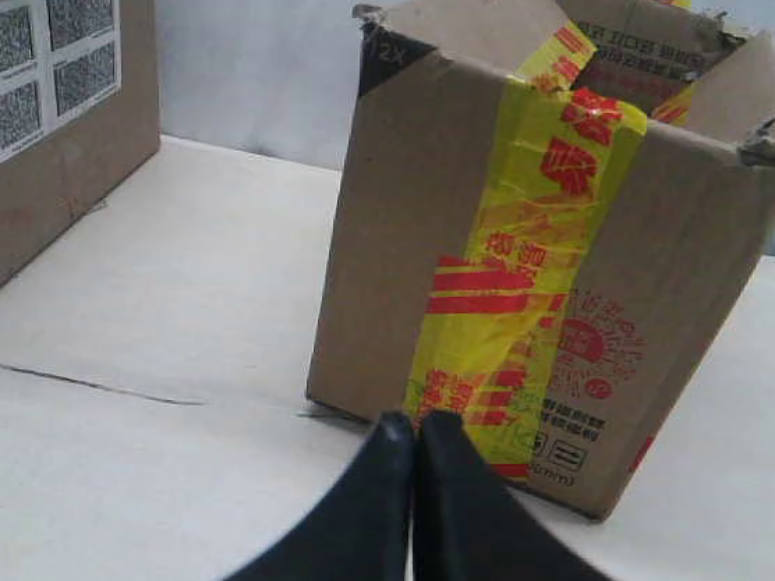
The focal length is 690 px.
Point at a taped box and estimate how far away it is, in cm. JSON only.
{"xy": [545, 250], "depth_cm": 28.9}
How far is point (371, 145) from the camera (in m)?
0.297
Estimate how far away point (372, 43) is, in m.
0.275
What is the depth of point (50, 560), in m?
0.295
